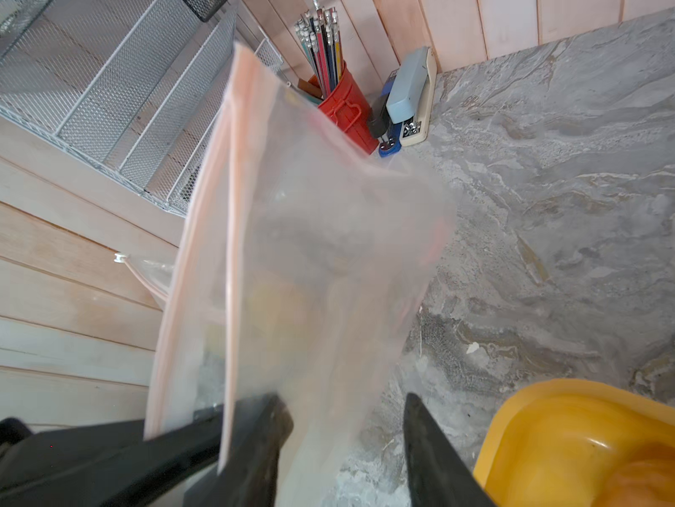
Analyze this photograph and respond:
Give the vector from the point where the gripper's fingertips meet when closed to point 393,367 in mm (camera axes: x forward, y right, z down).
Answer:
(206, 56, 63)

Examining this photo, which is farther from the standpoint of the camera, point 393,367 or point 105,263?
point 105,263

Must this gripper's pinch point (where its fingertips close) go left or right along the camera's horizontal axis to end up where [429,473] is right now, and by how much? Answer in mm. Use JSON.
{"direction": "right", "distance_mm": 19}

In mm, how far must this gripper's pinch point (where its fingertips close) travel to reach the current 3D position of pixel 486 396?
203

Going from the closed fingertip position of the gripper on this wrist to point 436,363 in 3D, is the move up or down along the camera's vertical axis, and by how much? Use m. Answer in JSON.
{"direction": "down", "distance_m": 0.051}

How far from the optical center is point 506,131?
0.337 metres

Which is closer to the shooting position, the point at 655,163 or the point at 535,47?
the point at 655,163

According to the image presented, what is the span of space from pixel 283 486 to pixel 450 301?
228 millimetres

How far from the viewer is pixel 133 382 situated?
22.28 inches

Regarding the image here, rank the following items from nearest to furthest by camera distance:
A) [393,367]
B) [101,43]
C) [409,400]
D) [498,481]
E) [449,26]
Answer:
[409,400]
[498,481]
[393,367]
[449,26]
[101,43]

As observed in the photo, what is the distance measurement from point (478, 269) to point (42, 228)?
24.62 inches

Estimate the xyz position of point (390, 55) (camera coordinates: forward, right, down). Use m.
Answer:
(0.487, 0.093, -0.321)

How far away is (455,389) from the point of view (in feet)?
0.845

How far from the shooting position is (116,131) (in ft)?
1.494

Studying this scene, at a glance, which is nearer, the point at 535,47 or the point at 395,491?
the point at 395,491

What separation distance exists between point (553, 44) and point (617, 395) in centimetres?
39.6

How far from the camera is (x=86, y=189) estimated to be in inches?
18.74

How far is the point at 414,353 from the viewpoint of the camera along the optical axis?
293 millimetres

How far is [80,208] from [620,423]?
2.261ft

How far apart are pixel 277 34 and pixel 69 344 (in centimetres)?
64.6

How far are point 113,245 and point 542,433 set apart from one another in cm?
64.1

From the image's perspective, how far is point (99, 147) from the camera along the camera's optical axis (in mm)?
439

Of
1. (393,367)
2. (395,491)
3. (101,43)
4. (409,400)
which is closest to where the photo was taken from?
(409,400)

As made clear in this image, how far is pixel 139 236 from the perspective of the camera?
53.6cm

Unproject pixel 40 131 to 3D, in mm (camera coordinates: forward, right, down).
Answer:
(405, -417, -160)

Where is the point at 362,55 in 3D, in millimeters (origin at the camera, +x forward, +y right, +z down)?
(510, 46, -337)

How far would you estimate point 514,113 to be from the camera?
34.0 centimetres
